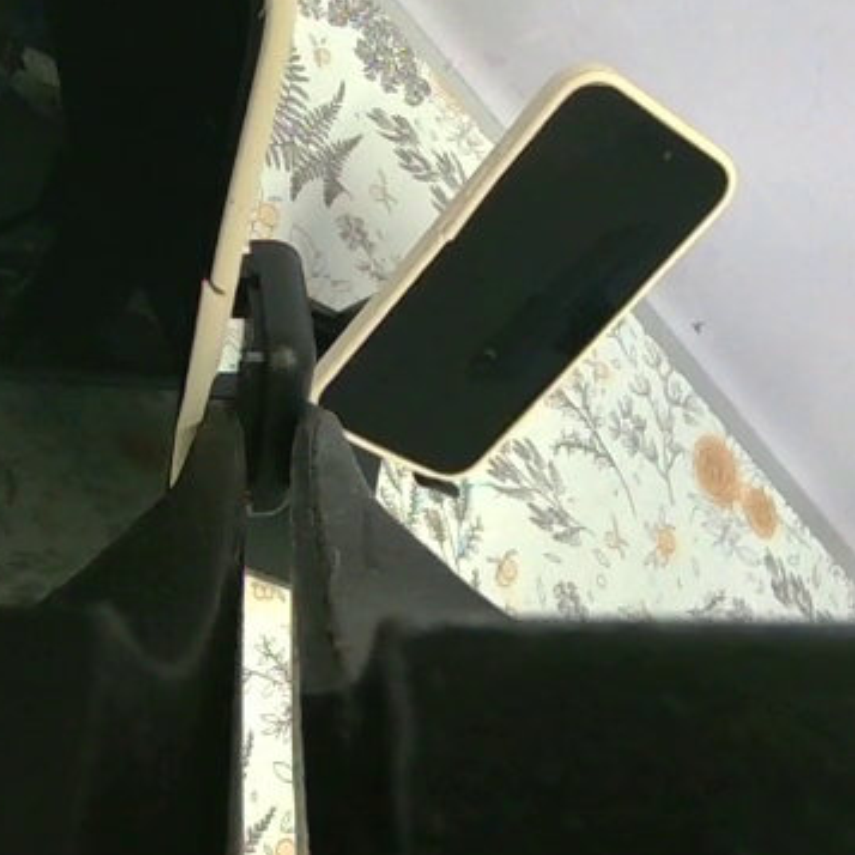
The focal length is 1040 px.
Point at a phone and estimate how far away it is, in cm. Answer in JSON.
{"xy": [592, 195], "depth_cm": 32.5}
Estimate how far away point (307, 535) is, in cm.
10.0
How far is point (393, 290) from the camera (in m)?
0.34
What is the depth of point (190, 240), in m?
0.12
